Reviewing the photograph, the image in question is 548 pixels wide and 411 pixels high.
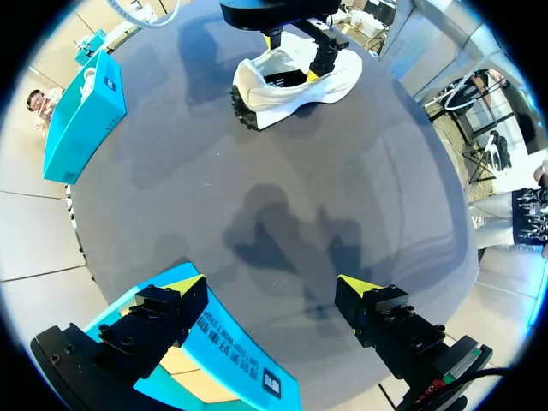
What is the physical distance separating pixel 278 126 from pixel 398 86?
1.179 ft

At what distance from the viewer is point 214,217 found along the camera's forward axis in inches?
11.33

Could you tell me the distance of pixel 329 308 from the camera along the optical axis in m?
0.279

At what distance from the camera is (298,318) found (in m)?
0.278

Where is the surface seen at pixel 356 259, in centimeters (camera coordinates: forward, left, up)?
(28.3, -14.6, -8.6)

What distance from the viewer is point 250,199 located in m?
0.289

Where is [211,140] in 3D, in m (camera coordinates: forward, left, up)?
(0.295, 0.108, 0.123)

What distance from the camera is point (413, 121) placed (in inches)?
11.61

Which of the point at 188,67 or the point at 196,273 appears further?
the point at 188,67

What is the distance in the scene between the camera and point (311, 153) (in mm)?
292

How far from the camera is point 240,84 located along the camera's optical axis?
227 mm

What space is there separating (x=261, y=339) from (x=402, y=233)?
0.337 m

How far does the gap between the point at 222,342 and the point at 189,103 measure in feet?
1.431

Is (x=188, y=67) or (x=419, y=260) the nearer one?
(x=419, y=260)

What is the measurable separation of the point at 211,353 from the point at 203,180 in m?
0.267

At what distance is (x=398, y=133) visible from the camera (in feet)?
0.963

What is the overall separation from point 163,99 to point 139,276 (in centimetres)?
39.1

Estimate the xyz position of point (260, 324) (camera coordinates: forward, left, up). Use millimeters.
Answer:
(277, 21, -207)

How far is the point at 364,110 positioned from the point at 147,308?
424mm

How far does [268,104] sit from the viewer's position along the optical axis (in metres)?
0.254
